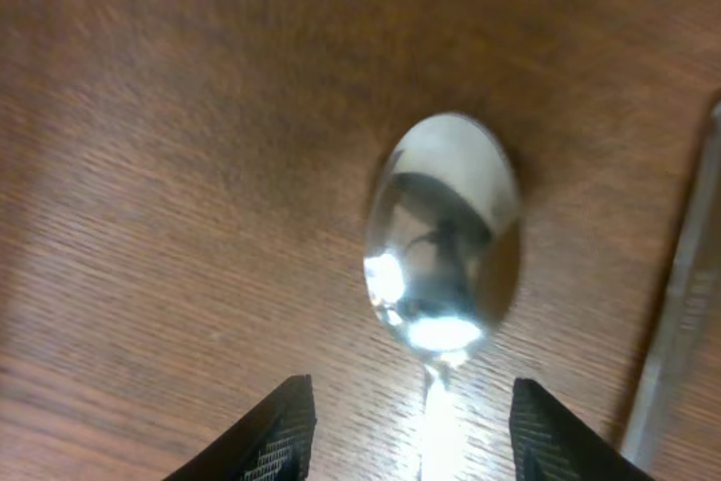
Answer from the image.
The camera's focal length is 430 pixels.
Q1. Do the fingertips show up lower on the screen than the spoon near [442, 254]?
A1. yes

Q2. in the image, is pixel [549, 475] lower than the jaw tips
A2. yes

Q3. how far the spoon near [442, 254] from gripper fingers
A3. 0.04 metres

